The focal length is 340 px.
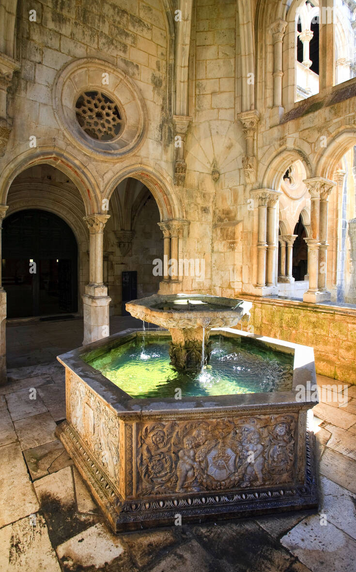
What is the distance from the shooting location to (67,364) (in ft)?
9.50

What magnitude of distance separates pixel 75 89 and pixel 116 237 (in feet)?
17.2

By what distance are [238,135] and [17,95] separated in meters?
3.89

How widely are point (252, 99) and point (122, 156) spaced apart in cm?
259

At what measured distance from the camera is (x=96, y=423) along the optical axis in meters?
2.50

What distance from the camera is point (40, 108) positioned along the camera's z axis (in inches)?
195

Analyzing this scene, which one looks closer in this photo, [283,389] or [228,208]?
[283,389]

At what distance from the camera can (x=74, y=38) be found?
17.3 feet

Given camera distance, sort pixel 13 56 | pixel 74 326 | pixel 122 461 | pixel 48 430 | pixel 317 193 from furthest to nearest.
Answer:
pixel 74 326 > pixel 317 193 > pixel 13 56 > pixel 48 430 > pixel 122 461

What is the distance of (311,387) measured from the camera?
2409 millimetres

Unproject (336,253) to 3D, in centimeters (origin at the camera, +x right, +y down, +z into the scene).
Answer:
(377, -76, 799)

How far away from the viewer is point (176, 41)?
247 inches

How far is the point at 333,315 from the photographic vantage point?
490 centimetres

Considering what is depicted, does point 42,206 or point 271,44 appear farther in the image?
point 42,206

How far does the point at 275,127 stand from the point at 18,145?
165 inches

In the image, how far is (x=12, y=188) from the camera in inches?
323

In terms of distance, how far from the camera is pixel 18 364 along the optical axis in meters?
5.51

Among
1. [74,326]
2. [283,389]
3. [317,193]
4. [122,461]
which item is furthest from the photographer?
[74,326]

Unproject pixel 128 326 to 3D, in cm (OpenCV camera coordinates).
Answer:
(-132, 107, 884)

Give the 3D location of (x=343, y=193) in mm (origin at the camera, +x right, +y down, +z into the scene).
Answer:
(4129, -2305, 8425)

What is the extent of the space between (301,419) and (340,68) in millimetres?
8715

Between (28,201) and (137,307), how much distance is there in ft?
22.5

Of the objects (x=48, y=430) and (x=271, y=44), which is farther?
(x=271, y=44)
